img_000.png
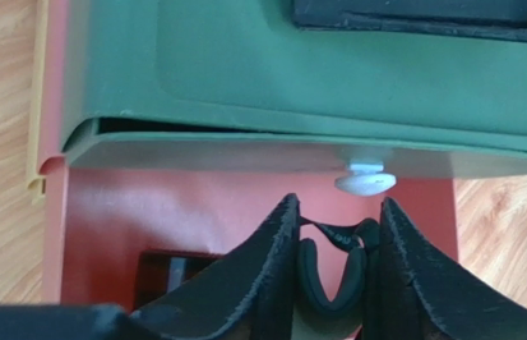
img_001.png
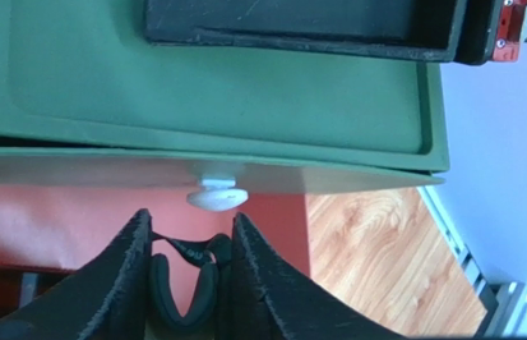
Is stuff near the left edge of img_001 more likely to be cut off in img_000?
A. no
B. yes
A.
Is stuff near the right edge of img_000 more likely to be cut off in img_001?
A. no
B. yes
A.
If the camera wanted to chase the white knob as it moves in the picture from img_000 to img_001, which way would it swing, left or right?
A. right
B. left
B.
